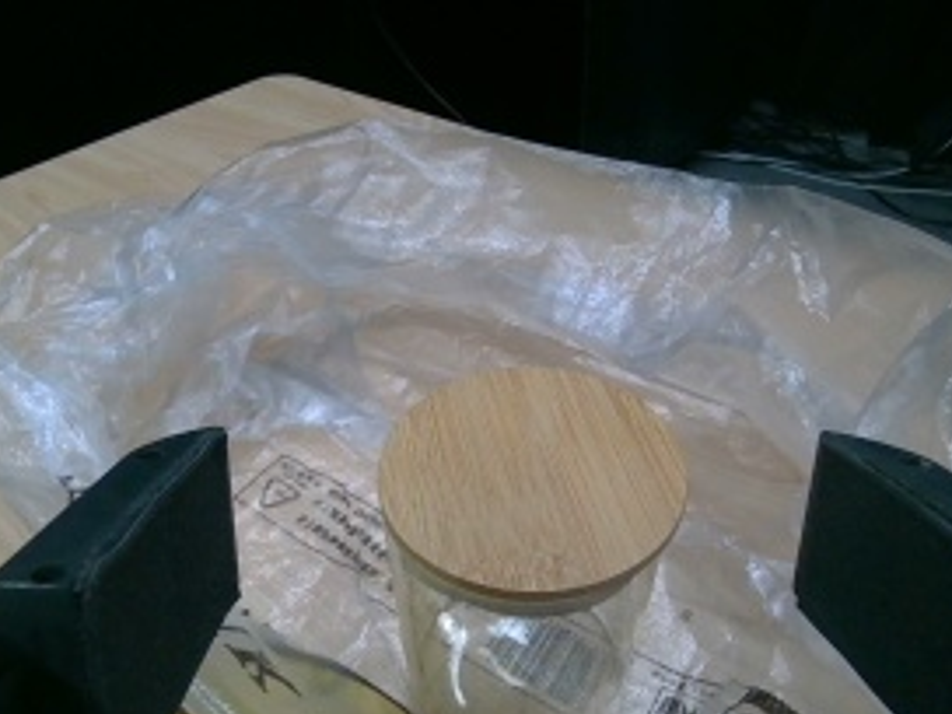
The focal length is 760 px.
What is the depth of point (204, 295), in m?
0.279
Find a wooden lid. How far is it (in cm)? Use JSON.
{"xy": [530, 463], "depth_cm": 16.7}
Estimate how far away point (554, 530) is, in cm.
15.3
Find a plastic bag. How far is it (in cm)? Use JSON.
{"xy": [393, 257], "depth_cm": 27.6}
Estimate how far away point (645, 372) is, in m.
0.254
